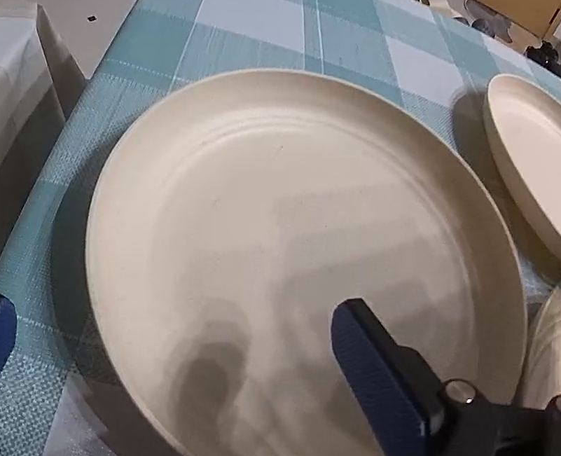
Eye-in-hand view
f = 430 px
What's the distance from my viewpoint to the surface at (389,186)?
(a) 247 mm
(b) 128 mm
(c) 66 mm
a
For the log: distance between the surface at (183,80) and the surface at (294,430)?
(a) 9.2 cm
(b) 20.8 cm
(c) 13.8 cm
b
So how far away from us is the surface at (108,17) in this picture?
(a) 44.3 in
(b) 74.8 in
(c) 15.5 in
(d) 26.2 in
a
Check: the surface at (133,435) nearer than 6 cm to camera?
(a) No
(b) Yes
a
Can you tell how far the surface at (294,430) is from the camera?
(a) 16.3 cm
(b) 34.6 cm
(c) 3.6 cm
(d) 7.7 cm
a
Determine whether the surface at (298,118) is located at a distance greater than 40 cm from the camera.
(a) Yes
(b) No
b
